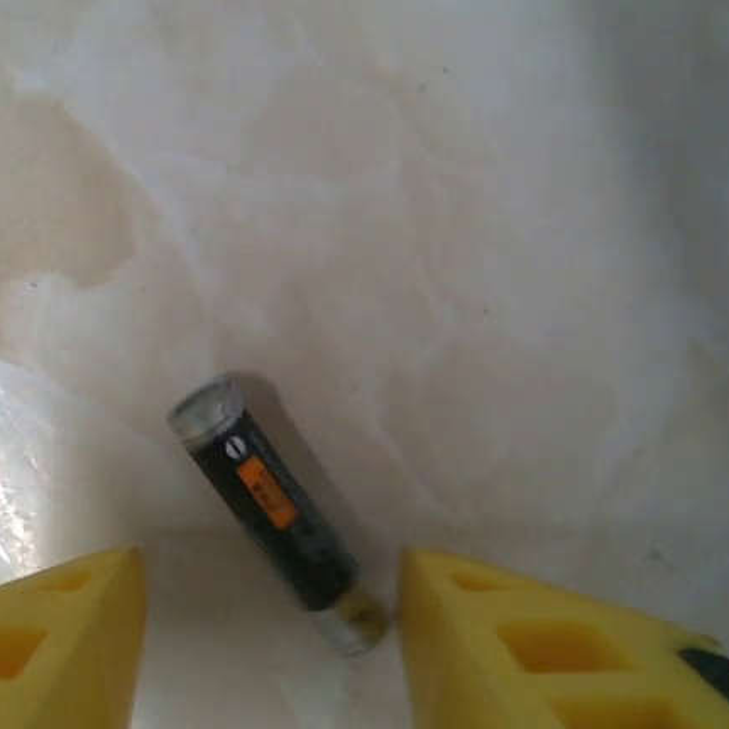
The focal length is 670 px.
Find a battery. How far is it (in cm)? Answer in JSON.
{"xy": [227, 445], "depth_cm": 8.6}
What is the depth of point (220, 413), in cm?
8.8
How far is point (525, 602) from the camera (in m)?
0.07
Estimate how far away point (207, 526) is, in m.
0.10
